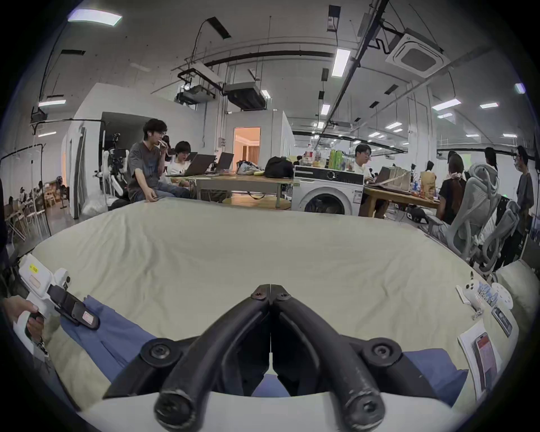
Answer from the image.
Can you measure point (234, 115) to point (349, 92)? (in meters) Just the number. 5.56
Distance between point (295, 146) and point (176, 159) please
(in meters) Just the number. 7.06
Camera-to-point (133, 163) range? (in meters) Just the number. 1.06
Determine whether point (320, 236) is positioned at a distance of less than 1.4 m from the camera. yes
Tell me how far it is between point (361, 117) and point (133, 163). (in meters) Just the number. 9.46
